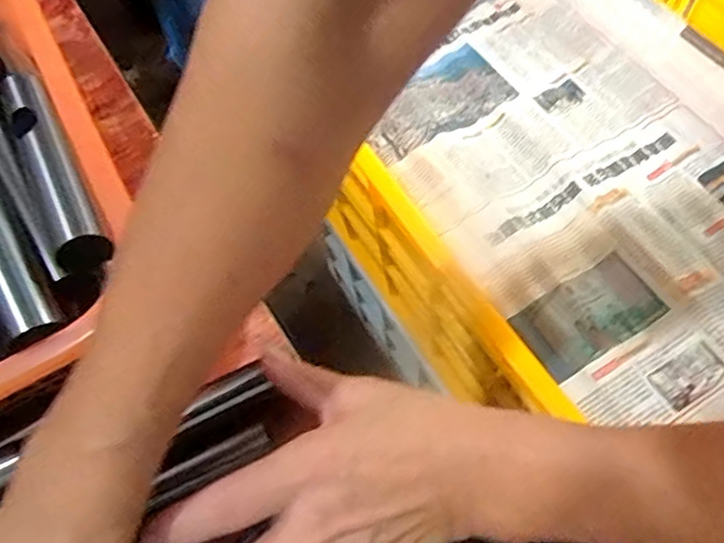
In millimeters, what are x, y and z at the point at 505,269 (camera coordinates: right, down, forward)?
(127, -2, 514)

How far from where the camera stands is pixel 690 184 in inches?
20.98

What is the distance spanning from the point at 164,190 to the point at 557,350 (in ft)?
1.207

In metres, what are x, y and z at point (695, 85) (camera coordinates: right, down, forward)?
(0.338, -0.188, 0.580)

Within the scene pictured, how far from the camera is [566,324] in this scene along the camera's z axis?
484 millimetres

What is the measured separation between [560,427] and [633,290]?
11.50 inches

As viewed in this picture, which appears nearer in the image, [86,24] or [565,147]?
[86,24]

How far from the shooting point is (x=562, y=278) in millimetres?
502

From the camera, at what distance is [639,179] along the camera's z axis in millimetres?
541

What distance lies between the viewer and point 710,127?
555 millimetres

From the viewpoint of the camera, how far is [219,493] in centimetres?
24.7

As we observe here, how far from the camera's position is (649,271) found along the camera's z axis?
0.488 meters

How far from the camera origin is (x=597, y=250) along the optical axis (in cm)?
50.8

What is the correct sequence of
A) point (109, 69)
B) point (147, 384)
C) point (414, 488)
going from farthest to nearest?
point (109, 69) → point (414, 488) → point (147, 384)

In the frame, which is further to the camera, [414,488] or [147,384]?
[414,488]

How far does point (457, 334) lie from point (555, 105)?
0.255 metres

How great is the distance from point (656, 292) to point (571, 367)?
98mm

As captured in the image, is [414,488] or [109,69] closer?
[414,488]

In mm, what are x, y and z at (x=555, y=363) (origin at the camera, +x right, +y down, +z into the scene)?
(159, 76, 473)

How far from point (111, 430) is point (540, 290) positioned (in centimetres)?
38.0

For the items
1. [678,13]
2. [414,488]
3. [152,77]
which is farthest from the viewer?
[152,77]

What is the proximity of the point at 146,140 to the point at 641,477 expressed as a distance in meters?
0.388

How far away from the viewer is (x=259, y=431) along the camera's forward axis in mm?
311
